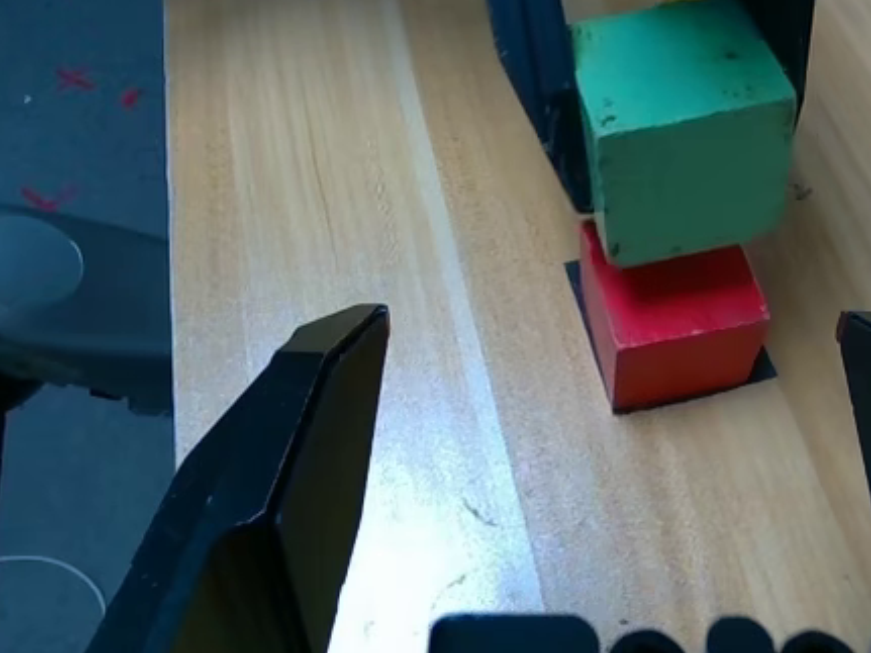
Width of the green block at (688,124) please.
(A) 0.042 meters (B) 0.016 meters (C) 0.026 meters (D) 0.068 meters
(A)
How far is the red block at (675,318) from where the picture was taken?
(A) 0.338 meters (B) 0.586 meters (C) 0.195 meters (D) 0.113 meters
(C)
At what distance from the camera does the green block at (688,124) appear?
(A) 0.154 meters (B) 0.089 meters
(A)
